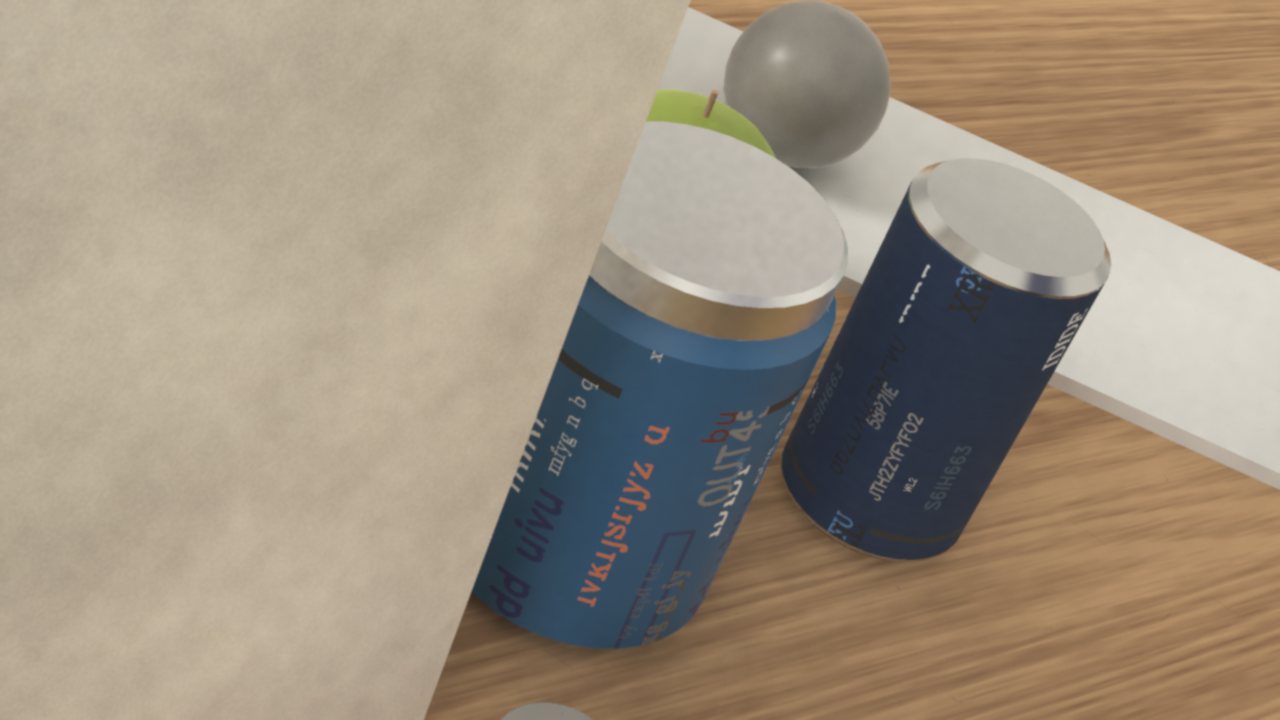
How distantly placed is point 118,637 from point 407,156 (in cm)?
11.6

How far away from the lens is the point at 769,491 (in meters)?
0.668

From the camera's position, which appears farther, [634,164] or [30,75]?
[634,164]

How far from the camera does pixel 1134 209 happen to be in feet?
2.890

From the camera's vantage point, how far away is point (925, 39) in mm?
960

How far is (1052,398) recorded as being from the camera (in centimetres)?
76.1

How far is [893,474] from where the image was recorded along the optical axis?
632 mm

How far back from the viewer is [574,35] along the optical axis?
0.380 metres

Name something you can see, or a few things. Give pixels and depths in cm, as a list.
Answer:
- jar (666,392): 52.0 cm
- ball (809,82): 77.1 cm

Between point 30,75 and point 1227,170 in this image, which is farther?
point 1227,170

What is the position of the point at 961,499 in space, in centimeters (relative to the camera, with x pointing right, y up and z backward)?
(10.3, -4.5, -64.3)

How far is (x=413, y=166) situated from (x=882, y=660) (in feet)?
1.008

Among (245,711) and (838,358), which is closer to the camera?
(245,711)

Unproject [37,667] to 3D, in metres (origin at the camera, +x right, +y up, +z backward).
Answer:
(-0.116, -0.059, -0.387)

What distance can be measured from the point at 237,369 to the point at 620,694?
0.238 meters

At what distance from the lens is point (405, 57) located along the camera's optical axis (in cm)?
34.7

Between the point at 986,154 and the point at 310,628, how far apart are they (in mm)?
501

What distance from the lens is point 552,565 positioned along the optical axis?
0.562 meters
